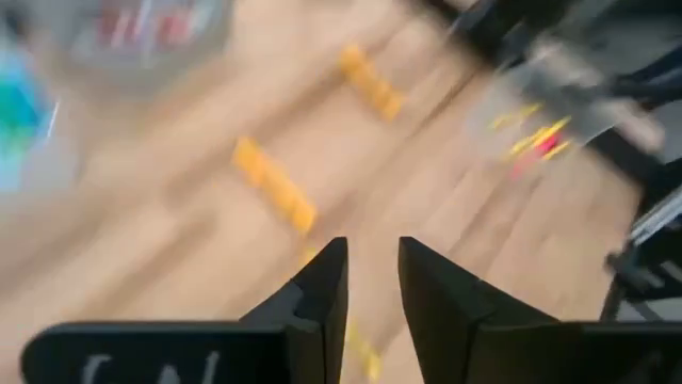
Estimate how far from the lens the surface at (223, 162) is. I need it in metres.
The depth is 0.381 m.
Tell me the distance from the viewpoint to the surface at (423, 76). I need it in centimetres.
It's roughly 53.7 cm from the lens.
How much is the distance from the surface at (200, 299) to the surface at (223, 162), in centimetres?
Looks like 14.6 cm.
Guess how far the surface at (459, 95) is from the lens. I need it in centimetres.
Depth: 54.1 cm.
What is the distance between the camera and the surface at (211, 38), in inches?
It's roughly 16.6 in from the lens.
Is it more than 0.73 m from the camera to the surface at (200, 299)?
no
